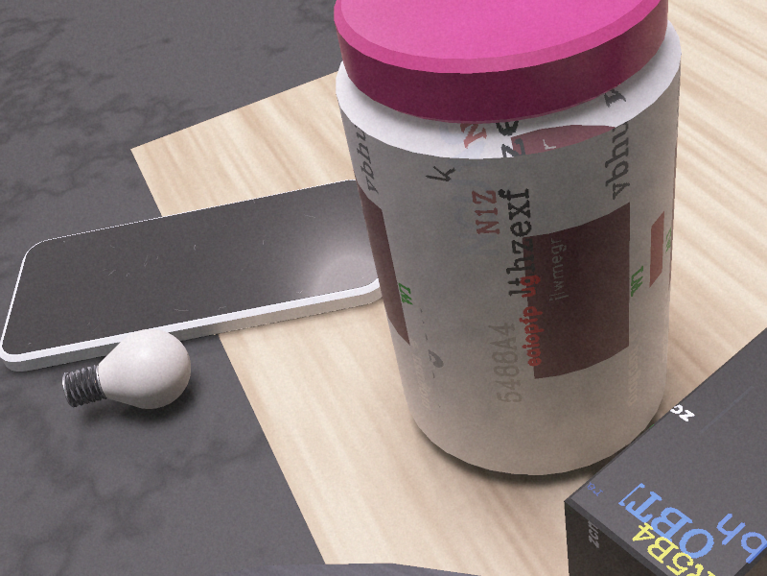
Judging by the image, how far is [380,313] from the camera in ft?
1.10

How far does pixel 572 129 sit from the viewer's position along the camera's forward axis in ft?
0.64

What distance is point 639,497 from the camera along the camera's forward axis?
0.523 feet

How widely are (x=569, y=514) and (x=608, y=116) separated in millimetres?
82

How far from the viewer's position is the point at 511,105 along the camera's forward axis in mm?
191

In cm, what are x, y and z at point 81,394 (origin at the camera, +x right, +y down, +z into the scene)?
(-9.7, 3.4, 30.9)

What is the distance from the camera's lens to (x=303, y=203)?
37.5 centimetres

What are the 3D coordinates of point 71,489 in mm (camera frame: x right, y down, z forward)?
(-97, 62, 299)

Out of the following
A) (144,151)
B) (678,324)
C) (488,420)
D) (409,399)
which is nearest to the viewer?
(488,420)

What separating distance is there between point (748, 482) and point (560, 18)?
0.10m

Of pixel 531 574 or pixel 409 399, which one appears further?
pixel 409 399

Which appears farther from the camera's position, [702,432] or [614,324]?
[614,324]

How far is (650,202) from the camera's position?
218 mm

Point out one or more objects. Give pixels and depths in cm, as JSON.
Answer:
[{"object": "bulb", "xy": [134, 372], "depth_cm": 30.1}]

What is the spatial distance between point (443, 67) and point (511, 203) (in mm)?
33

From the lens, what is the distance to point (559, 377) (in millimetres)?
240

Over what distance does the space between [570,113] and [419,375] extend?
93mm

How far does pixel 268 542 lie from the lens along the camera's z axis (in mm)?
273
